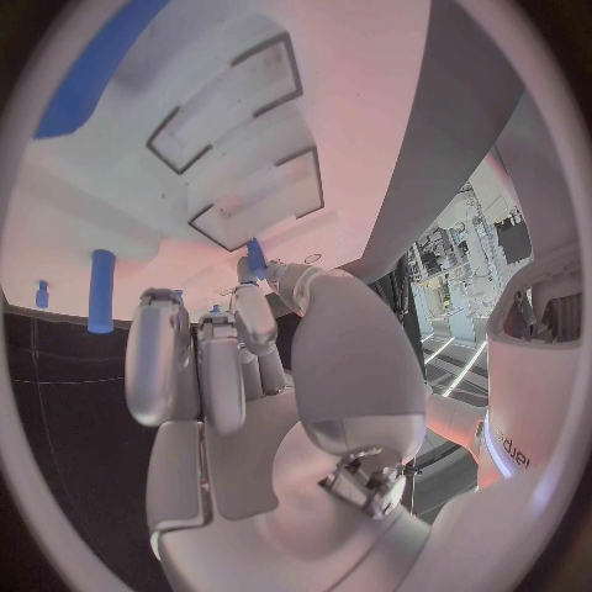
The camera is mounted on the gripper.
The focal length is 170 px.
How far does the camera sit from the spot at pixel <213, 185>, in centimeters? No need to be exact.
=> That's 7 cm.
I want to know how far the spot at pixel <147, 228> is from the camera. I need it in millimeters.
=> It's 83 mm away.
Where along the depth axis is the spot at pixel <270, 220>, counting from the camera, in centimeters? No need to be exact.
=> It's about 10 cm away.
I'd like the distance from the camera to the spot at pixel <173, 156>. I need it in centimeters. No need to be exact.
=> 5 cm, roughly.
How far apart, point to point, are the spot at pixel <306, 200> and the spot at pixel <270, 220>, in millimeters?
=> The distance is about 24 mm.
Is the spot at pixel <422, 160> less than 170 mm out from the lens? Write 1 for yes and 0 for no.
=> 1
